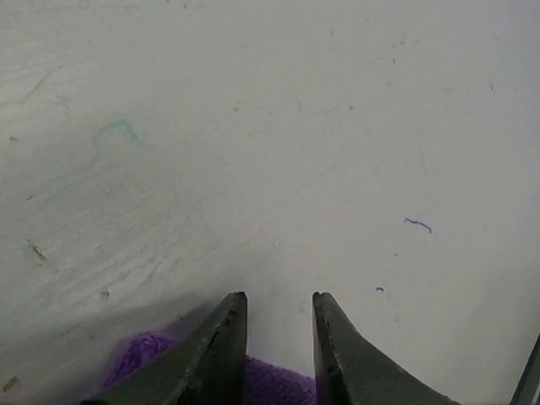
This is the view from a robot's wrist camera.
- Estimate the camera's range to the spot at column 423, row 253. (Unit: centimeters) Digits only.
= 23.5
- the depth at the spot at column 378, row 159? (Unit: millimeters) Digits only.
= 218
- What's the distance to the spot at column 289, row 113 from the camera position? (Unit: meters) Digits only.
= 0.184
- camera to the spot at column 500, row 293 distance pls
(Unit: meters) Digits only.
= 0.288
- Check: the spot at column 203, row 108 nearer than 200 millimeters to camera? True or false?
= True
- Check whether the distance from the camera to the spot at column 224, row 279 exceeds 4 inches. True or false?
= True
